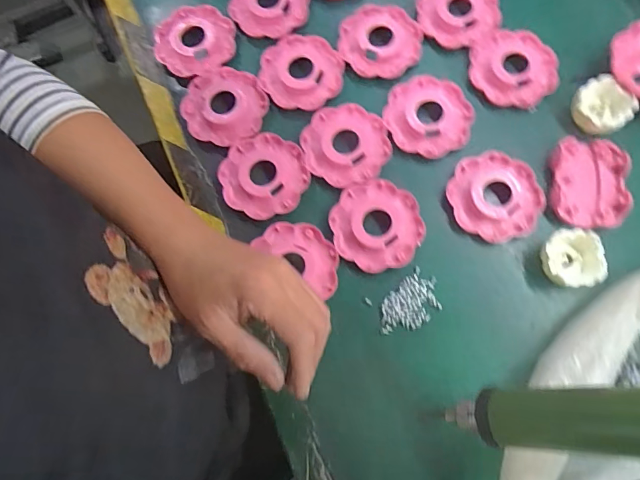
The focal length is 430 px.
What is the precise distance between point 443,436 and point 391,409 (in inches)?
1.90

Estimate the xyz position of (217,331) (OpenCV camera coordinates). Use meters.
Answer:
(-0.066, 0.059, 0.275)

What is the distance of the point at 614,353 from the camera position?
0.335 m

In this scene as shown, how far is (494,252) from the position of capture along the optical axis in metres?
0.402

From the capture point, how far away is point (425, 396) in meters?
0.377

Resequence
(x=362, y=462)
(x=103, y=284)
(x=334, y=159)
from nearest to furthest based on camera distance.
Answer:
(x=103, y=284), (x=362, y=462), (x=334, y=159)

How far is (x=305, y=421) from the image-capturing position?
37.7 cm

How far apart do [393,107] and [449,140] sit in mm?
66

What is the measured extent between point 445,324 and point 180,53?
0.386m

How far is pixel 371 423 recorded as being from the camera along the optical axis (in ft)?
1.230

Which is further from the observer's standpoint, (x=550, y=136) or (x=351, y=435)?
(x=550, y=136)

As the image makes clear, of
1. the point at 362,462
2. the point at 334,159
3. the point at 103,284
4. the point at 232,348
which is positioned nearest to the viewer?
the point at 103,284

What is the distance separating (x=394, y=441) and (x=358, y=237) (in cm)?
18.2

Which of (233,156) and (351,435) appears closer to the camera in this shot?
(351,435)

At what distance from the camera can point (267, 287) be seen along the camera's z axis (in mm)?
267

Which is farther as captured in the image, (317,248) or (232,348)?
(317,248)

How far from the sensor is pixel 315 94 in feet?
1.441

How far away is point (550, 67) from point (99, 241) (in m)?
0.446

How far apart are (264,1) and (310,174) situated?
20.5 centimetres

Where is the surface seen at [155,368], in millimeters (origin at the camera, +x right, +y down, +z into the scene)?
(-98, 77, 254)

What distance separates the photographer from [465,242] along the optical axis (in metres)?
0.406

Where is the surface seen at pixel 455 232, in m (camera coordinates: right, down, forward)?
(0.129, -0.007, 0.410)

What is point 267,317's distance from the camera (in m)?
0.268
